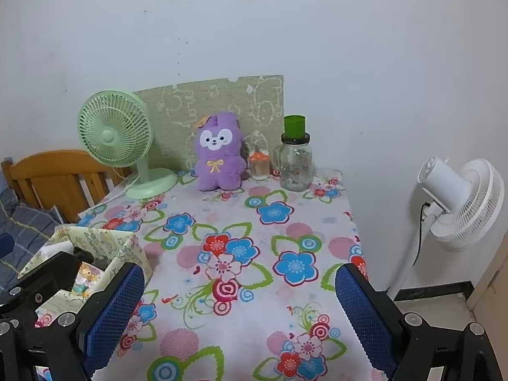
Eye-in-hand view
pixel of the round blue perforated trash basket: can't see any round blue perforated trash basket
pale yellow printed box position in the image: x=104, y=245
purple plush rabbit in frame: true
